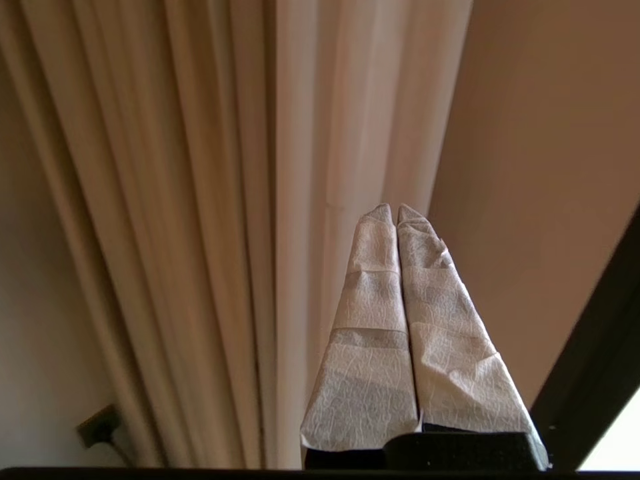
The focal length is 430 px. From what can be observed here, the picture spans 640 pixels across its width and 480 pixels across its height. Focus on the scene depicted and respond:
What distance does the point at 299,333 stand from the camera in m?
0.538

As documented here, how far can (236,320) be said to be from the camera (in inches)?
24.13

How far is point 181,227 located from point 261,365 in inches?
9.16

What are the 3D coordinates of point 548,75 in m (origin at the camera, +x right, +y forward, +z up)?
(0.221, 0.401, 0.159)

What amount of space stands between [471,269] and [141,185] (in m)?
0.434

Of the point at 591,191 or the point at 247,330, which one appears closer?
the point at 591,191

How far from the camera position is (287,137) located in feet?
1.338

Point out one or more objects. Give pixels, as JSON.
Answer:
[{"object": "curtains", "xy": [150, 220]}]

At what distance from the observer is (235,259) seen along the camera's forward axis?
1.774ft

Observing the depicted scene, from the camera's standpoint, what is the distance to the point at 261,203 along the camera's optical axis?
484 mm

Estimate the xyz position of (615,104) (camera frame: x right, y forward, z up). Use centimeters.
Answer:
(27.3, 37.6, 12.6)

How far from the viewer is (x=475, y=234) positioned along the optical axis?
20.46 inches

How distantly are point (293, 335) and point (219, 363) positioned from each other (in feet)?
0.730

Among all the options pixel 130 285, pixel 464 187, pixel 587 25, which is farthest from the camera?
pixel 130 285

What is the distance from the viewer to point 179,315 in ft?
2.180

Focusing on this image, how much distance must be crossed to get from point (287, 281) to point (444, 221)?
216 millimetres

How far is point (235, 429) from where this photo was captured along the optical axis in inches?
31.64

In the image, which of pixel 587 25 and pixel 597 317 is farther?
pixel 597 317
